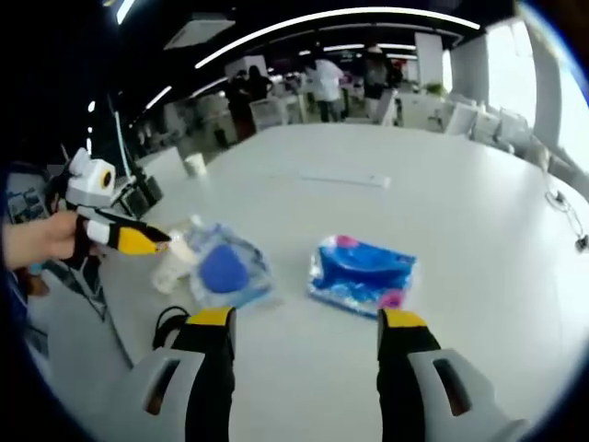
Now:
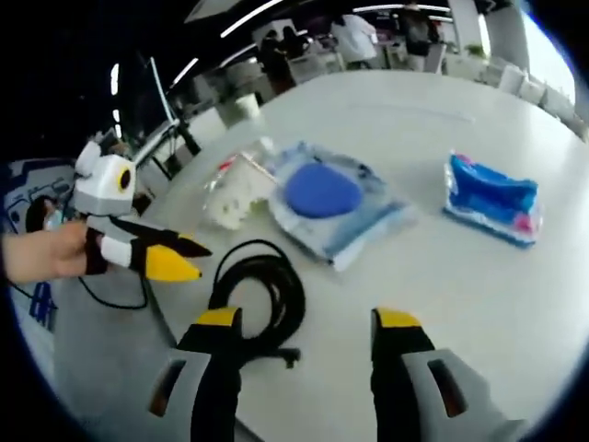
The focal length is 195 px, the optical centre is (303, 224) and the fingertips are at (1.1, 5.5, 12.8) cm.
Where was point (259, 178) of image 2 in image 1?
[185, 255]
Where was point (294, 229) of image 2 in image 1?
[201, 300]
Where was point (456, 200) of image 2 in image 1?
[322, 284]
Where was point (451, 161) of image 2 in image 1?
[319, 251]
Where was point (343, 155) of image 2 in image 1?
[245, 240]
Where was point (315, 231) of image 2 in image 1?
[212, 304]
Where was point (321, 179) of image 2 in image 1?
[226, 260]
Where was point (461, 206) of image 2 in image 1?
[324, 290]
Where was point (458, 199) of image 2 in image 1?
[324, 283]
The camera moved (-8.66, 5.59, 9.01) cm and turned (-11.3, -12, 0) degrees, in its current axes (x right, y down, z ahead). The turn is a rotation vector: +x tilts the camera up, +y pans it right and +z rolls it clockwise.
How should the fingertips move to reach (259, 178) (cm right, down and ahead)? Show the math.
Match in image 1: (185, 255)
Lens distortion: too large to triangulate
Estimated depth ≈ 20.5 cm
Right of the camera ≈ -4.9 cm
Down from the camera ≈ -5.1 cm
Offset = (right, down, depth) - fingertips = (-4.9, -5.1, 20.5) - (1.1, 5.5, 12.8) = (-6.0, -10.6, 7.7) cm
Would closing now pinch that exact spot? no
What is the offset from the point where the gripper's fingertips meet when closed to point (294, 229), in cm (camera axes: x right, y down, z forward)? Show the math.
Match in image 1: (201, 300)
Lens distortion: too large to triangulate
Estimated depth ≈ 19.9 cm
Right of the camera = (x - centre x) * depth / focal length = (294 - 303) * 19.9 / 195 = -0.9 cm
Down from the camera = (y - centre y) * depth / focal length = (229 - 224) * 19.9 / 195 = 0.5 cm
Offset = (right, down, depth) - fingertips = (-0.9, 0.5, 19.9) - (1.1, 5.5, 12.8) = (-2.0, -5.0, 7.1) cm
Would closing now pinch that exact spot? no
